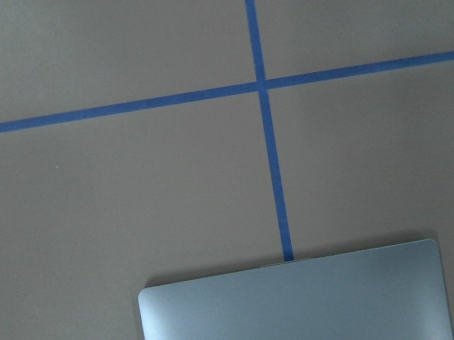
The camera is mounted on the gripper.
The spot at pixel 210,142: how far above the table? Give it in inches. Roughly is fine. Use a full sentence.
Measured up from the table, the spot at pixel 210,142 is at 0 inches.
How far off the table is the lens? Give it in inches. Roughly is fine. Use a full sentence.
The camera is 13 inches above the table.
